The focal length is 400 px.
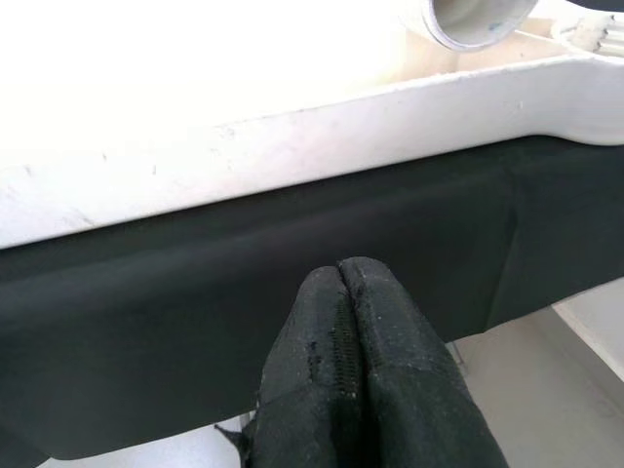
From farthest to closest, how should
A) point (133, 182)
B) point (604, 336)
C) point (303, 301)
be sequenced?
point (604, 336), point (133, 182), point (303, 301)

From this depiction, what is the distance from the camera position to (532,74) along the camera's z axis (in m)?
0.200

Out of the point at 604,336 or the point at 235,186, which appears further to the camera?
the point at 604,336

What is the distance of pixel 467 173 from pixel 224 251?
0.141 metres

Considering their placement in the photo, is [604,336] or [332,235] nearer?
[332,235]

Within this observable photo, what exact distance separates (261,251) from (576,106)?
7.45 inches

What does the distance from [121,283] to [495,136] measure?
21.3 centimetres

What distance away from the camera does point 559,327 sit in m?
0.907

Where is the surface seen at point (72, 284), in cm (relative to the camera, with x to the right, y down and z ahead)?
(-11.8, 2.5, 19.2)

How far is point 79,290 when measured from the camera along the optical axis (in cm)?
19.2

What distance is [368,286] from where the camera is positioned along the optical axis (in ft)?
0.258

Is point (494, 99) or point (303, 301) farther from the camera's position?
point (494, 99)

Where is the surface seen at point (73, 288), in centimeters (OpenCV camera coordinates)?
(-11.7, 2.7, 19.2)

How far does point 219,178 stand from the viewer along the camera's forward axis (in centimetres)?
20.0

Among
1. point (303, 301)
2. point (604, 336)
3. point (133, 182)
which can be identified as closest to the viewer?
point (303, 301)

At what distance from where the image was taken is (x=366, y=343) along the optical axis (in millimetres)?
67

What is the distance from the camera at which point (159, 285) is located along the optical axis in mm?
200

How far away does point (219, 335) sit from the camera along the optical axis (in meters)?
0.223

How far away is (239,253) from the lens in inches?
7.90

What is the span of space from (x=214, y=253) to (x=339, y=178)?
3.01 inches

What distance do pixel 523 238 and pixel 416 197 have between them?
0.087 m

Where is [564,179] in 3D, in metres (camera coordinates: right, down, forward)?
(0.150, -0.032, 0.239)

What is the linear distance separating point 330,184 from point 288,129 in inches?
1.51
